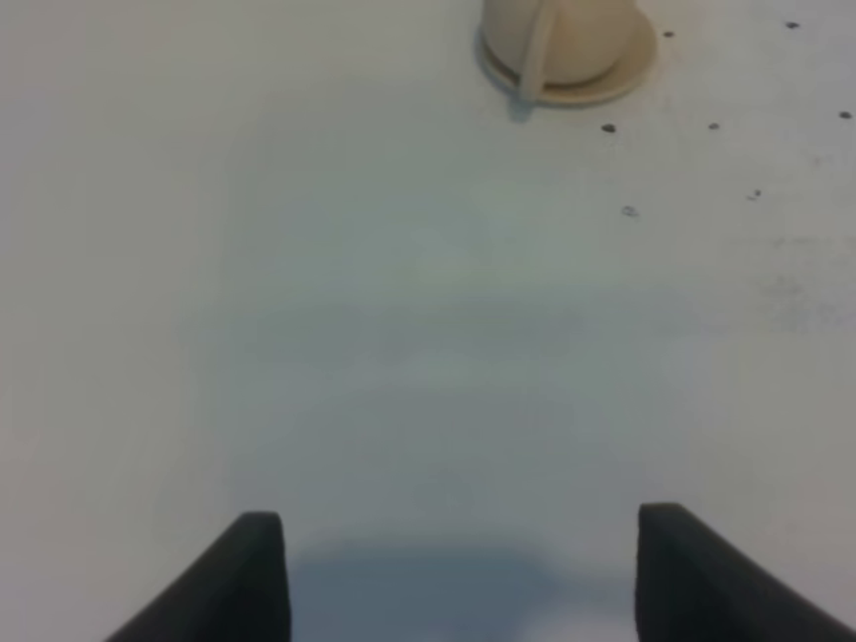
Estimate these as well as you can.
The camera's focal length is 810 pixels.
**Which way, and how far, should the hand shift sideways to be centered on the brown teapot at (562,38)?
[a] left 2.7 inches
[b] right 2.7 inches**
b

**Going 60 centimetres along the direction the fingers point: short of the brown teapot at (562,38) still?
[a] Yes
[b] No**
b

